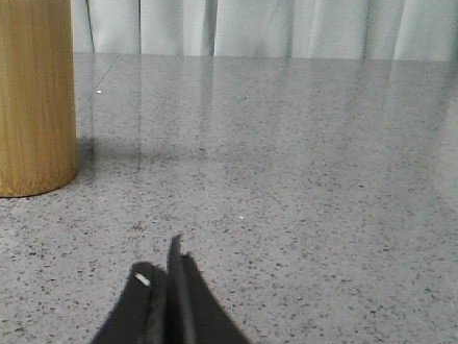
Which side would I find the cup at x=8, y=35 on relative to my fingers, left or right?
left
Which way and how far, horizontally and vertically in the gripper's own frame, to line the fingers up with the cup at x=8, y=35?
9.1cm to the left, then 3.2cm up
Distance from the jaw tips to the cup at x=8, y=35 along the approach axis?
21.2cm
